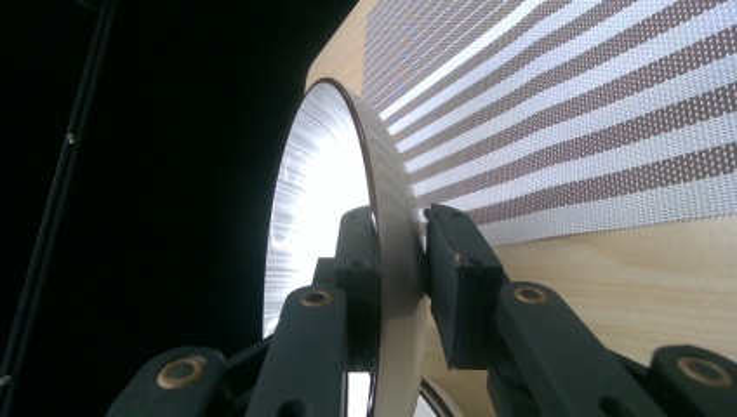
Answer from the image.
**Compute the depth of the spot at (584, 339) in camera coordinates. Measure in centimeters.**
about 5.8 centimeters

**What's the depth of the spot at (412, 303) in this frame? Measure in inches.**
about 3.6 inches

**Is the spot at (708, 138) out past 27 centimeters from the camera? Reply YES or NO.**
NO

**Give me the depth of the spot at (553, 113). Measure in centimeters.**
about 20.5 centimeters

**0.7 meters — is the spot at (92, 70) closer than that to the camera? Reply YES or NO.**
NO

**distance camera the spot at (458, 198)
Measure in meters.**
about 0.260 meters

